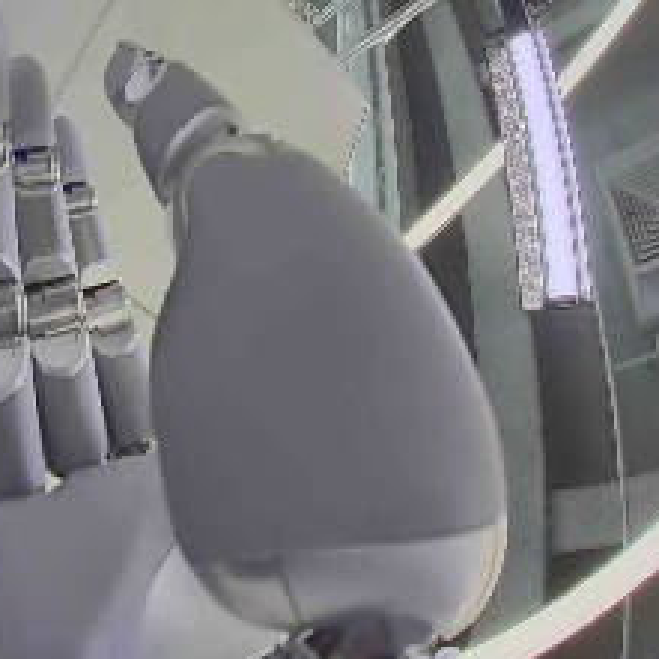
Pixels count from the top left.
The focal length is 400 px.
Question: Which one is farther, camera-wise: the spot at (248, 31) or the spot at (347, 96)?
Answer: The spot at (347, 96).

Question: Which one is farther, camera-wise: the spot at (496, 55) or the spot at (496, 189)?
Answer: The spot at (496, 189).

Question: What is the true 3D distance from the spot at (248, 31) to the spot at (93, 129), in m?
Answer: 0.67 meters.

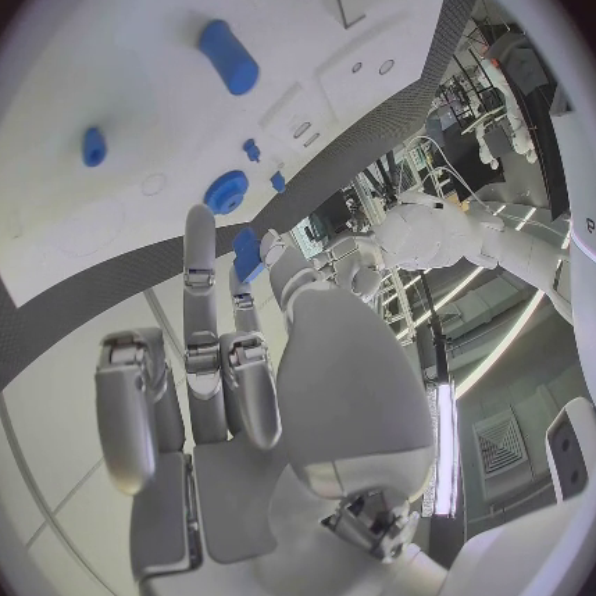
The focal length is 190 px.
Question: Which one is farther, camera-wise: the spot at (325, 106) or the spot at (271, 204)?
Answer: The spot at (271, 204).

Question: Which one is farther, camera-wise: the spot at (247, 118) or the spot at (374, 111)?
Answer: The spot at (374, 111).

Question: What is the true 3D distance from the spot at (374, 111) to the spot at (147, 282), in m?
Answer: 0.48 meters.

